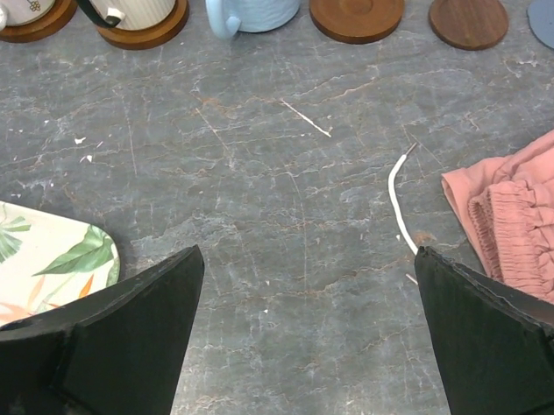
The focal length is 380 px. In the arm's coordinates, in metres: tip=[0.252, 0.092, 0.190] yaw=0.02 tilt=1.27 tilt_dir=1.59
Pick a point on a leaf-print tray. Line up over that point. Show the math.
Leaf-print tray: at (28, 258)
Spot straight below the gripper: (314, 313)
Gap right in the picture: about -0.253 m
Gap up in the picture: about 0.047 m
Picture right, in the arm's axes = (cos(yaw), sin(yaw)) = (cos(0.02), sin(0.02)) = (1.000, 0.020)
Picture up, in the arm's axes = (-sin(yaw), cos(yaw)) = (-0.020, 1.000)
Move = gap right * picture right + gap up * picture up = -0.253 * (1.000, 0.020) + 0.047 * (-0.020, 1.000) = (-0.254, 0.042) m
Goal = tip + move = (0.252, 0.092) + (-0.254, 0.042) = (-0.002, 0.134) m
Length of the move = sqrt((-0.254)^2 + 0.042^2) = 0.257 m
Lined up to begin with (within 0.02 m)? 0.257 >= 0.02, so no
